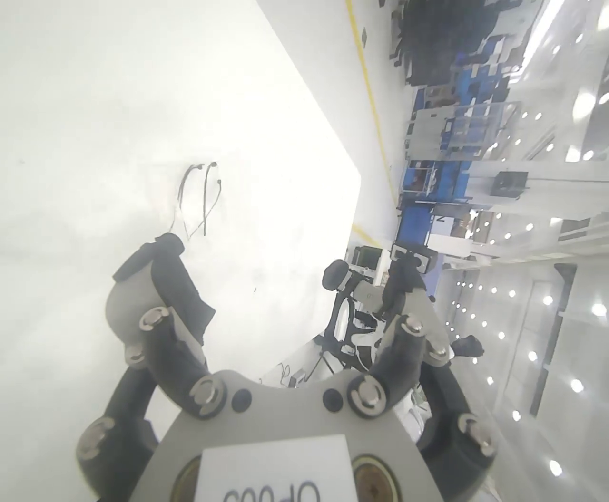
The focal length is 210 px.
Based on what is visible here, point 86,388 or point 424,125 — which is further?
point 424,125

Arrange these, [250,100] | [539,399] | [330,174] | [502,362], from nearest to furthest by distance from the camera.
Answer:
[250,100] < [330,174] < [539,399] < [502,362]

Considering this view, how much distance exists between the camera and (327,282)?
1.241 feet

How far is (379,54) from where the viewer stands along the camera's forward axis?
8.043ft

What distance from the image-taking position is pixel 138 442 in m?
0.06

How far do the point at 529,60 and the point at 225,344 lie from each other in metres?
6.47

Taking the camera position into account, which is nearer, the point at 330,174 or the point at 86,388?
the point at 86,388

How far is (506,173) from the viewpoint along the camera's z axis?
4.38 metres

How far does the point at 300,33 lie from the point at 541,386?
6738mm

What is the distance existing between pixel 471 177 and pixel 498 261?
2.38m

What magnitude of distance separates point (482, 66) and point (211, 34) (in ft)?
18.55

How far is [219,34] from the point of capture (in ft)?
0.79

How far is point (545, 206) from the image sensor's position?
4.18 m

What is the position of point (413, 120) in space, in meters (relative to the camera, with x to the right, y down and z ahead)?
(2.644, -2.846, 4.656)

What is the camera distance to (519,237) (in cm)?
517.0

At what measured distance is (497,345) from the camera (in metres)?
5.04

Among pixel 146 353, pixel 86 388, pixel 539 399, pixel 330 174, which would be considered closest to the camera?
pixel 146 353

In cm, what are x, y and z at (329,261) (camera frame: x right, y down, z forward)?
(12.4, 4.1, 70.4)

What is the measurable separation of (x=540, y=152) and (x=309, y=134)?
6.33m

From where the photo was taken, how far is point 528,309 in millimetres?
4762

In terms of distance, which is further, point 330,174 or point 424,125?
point 424,125

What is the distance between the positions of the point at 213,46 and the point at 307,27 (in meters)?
1.64

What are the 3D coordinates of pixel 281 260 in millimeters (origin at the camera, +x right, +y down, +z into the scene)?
(-24, 23, 447)
